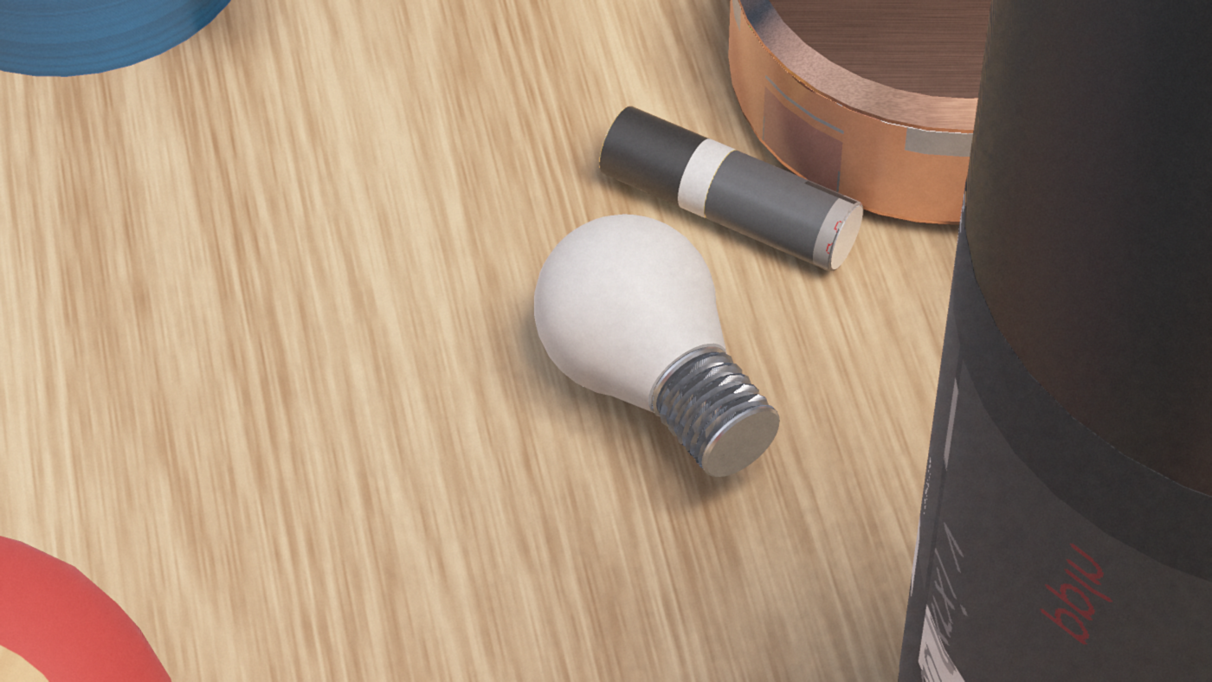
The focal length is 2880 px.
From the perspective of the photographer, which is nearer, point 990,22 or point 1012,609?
point 990,22

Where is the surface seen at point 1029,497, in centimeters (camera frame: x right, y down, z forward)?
(5.2, 1.9, 35.2)

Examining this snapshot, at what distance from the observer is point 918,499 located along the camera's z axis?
1.686 feet

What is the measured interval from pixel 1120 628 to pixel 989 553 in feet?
0.074

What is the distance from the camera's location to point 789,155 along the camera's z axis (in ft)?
1.815

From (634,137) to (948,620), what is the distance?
0.178 metres

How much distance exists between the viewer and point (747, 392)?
501 mm

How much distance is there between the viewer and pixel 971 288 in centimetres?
34.9

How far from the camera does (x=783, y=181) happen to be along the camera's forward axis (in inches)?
21.30

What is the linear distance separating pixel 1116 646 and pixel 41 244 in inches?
10.43

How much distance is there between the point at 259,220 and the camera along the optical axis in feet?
1.821

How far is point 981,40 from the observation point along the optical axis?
0.534 meters

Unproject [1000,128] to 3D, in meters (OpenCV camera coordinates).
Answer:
(0.044, -0.024, 0.324)

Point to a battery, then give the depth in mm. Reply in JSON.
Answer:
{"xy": [731, 188], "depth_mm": 542}

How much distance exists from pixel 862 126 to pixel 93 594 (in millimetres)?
176

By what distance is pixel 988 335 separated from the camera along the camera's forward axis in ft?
1.134

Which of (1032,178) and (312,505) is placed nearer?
(1032,178)

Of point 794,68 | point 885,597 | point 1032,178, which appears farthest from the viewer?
point 794,68
